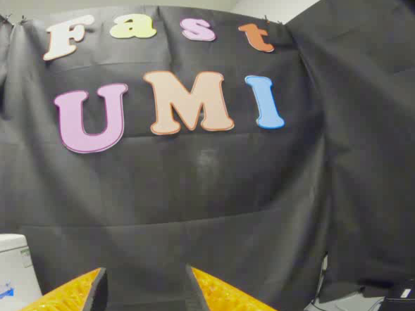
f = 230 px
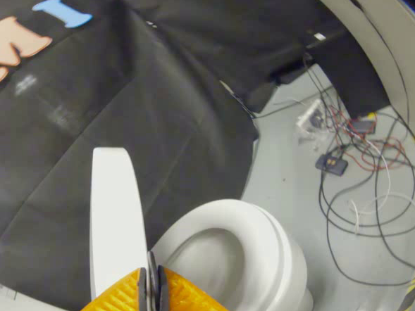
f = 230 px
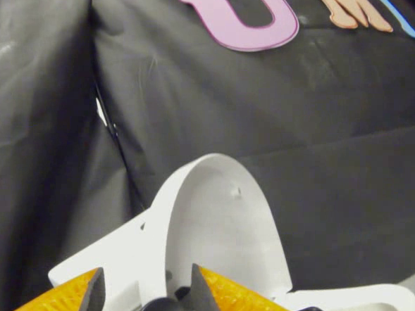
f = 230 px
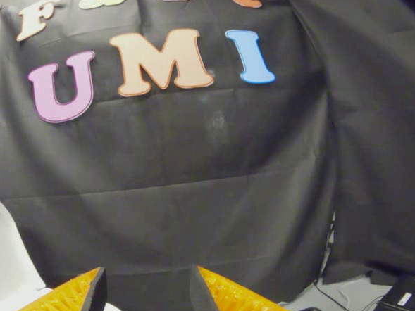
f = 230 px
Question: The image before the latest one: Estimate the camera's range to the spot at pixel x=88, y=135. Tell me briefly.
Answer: Maybe 54 centimetres.

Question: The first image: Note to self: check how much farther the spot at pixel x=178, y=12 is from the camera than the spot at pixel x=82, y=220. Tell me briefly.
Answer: 33 centimetres behind.

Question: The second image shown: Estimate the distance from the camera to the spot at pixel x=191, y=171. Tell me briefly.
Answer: Close to 90 centimetres.

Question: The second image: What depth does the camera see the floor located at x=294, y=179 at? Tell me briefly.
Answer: 81 centimetres or so.

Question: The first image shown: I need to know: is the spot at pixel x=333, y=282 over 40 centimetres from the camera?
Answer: yes

